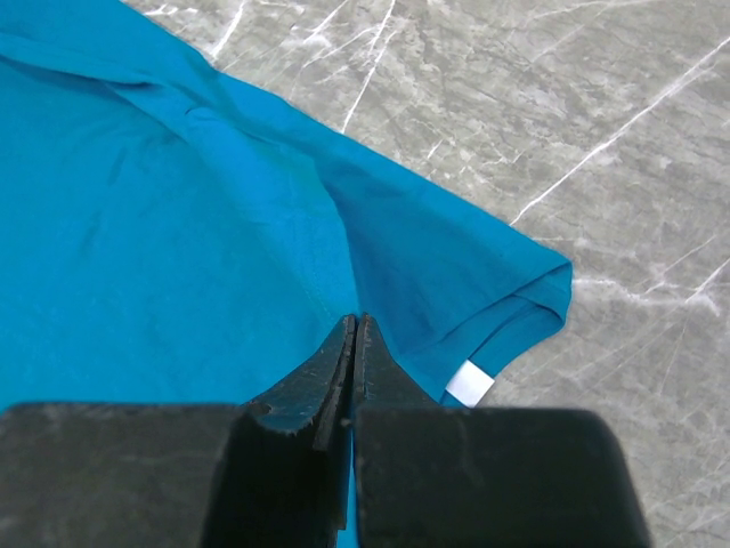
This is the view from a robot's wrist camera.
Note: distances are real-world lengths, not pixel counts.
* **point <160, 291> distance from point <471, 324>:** 221mm
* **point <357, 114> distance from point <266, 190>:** 98mm
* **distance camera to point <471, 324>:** 304mm
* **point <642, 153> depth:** 308mm
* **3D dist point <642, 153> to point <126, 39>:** 378mm
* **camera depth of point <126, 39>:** 325mm
